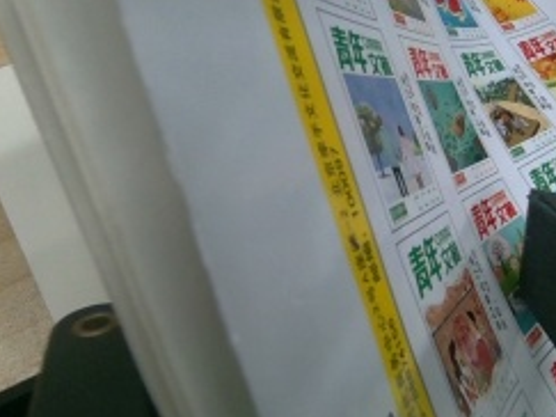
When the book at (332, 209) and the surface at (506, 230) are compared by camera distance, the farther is the surface at (506, 230).
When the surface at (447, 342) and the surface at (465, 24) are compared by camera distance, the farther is the surface at (465, 24).
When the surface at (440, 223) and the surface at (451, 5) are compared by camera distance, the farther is the surface at (451, 5).
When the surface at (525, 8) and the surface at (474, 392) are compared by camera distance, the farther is the surface at (525, 8).
